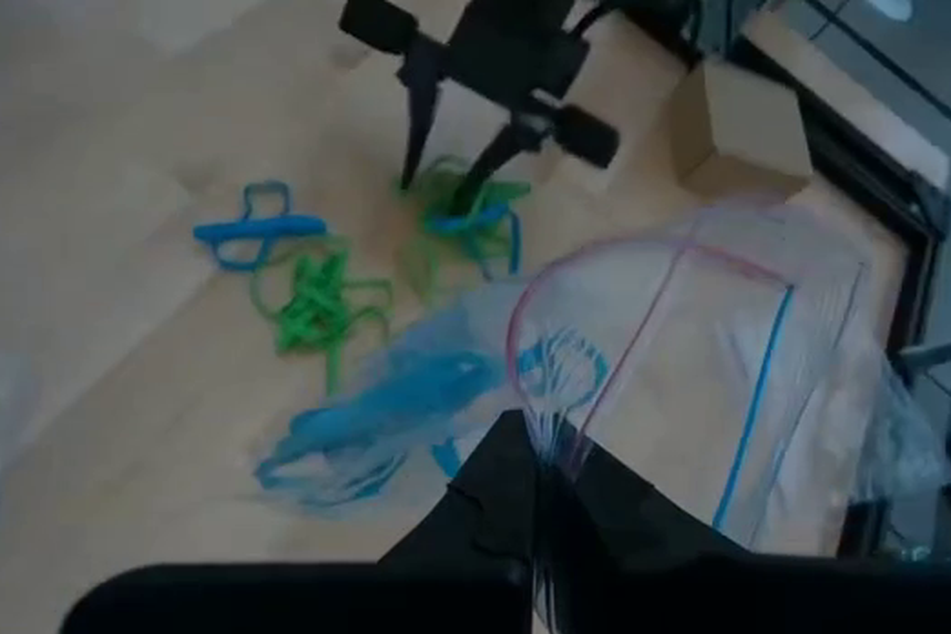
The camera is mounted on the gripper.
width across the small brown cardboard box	11.7 centimeters
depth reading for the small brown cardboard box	50.5 centimeters
